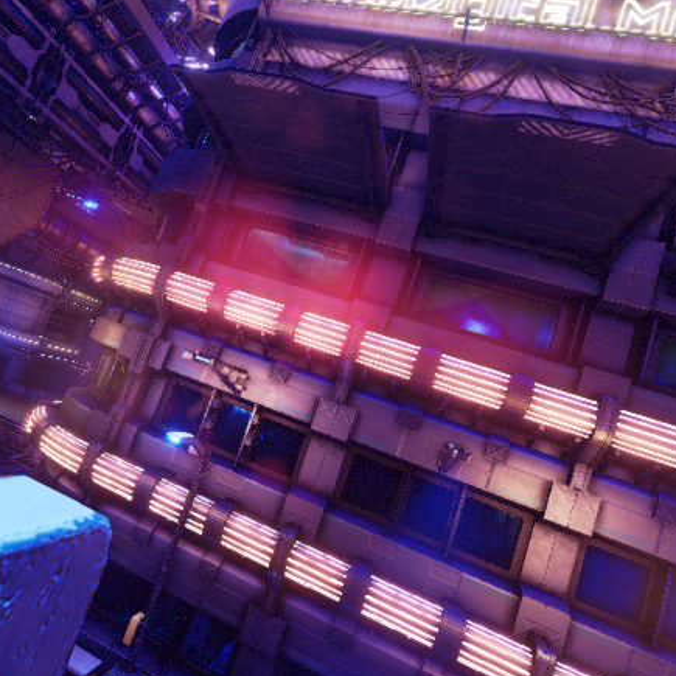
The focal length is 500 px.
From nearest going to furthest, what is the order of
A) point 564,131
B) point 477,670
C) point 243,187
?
point 564,131 → point 477,670 → point 243,187

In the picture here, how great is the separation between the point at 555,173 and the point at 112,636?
13766 mm

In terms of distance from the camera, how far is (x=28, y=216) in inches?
840

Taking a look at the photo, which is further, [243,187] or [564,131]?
[243,187]

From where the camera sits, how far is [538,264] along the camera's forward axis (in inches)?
456

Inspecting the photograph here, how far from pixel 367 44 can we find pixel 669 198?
8213mm

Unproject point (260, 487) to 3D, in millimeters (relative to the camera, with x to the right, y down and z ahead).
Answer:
(-1857, 3414, 11564)

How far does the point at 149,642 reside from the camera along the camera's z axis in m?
11.8

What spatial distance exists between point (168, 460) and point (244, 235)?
6.18 meters

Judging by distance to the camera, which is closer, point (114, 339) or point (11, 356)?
point (114, 339)

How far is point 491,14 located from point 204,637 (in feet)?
52.8

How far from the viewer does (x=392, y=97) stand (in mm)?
12825

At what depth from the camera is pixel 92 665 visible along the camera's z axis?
1048 centimetres

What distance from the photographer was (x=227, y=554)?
1155cm

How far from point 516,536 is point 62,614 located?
11.7 m

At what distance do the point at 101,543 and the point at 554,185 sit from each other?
9.78 meters

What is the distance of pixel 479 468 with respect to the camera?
36.2 feet

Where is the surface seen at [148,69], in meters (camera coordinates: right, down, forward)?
(-7.89, -11.16, 19.27)

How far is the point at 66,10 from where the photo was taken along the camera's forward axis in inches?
646

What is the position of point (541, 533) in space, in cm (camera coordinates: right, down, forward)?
(411, 400, 1104)

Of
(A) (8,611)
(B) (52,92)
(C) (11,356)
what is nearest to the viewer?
(A) (8,611)

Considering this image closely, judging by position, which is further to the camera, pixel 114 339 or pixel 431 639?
pixel 114 339

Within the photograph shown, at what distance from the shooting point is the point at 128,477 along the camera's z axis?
11.2 meters
